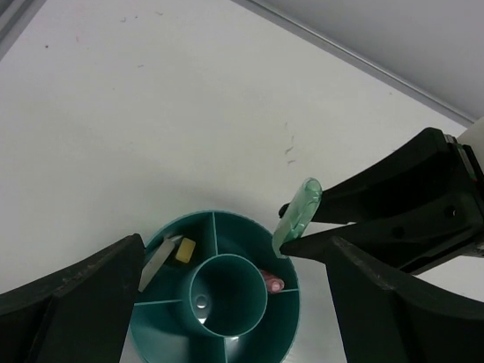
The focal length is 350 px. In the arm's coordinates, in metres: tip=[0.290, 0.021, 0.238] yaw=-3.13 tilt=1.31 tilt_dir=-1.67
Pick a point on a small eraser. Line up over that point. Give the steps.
Small eraser: pixel (187, 246)
Spot straight below the gripper: (161, 303)
Error right in the image ≈ 0.016 m
Error up in the image ≈ 0.049 m
Image right, in the arm's axes = (cos(yaw), sin(yaw)) = (cos(-3.13), sin(-3.13)) = (-1.000, -0.012)
Image up, in the arm's axes = (-sin(yaw), cos(yaw)) = (0.012, -1.000)
Move = error right · image right + error up · image up = 0.016 · (-1.000, -0.012) + 0.049 · (0.012, -1.000) = (-0.015, -0.049) m
New position = tip + move = (0.290, 0.021) + (-0.015, -0.049) = (0.275, -0.028) m
Distance to move = √((-0.015)² + (-0.049)²) = 0.051 m
Already lined up (within 0.02 m)? 0.051 ≥ 0.02, so no
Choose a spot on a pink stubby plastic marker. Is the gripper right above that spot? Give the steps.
Pink stubby plastic marker: pixel (275, 284)
Spot straight below the gripper: (161, 303)
Error right in the image ≈ 0.084 m
Error up in the image ≈ 0.011 m
Image right, in the arm's axes = (cos(yaw), sin(yaw)) = (cos(-3.13), sin(-3.13)) = (-1.000, -0.012)
Image up, in the arm's axes = (-sin(yaw), cos(yaw)) = (0.012, -1.000)
Move = error right · image right + error up · image up = 0.084 · (-1.000, -0.012) + 0.011 · (0.012, -1.000) = (-0.084, -0.012) m
New position = tip + move = (0.290, 0.021) + (-0.084, -0.012) = (0.206, 0.009) m
Distance to move = √((-0.084)² + (-0.012)²) = 0.085 m
Lined up (within 0.02 m)? 0.085 ≥ 0.02, so no
